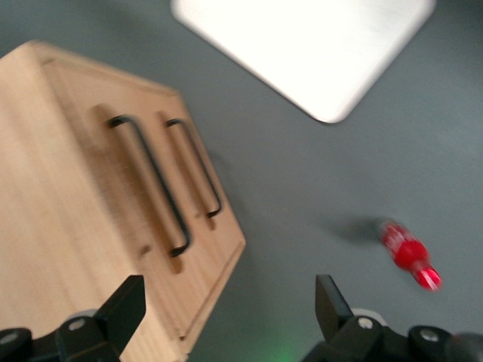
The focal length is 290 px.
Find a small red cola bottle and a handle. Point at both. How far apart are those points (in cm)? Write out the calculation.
Small red cola bottle: at (410, 254), depth ≈ 44.1 cm
Handle: at (119, 120), depth ≈ 32.2 cm
Gap across the image ≈ 43.2 cm
Depth gap = 44.1 − 32.2 = 11.9 cm
Distance = √(gap across the image² + depth gap²) = √(43.2² + 11.9²) = 44.8 cm
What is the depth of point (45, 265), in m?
0.299
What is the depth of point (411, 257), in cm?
43.5
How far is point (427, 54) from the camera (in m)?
0.500
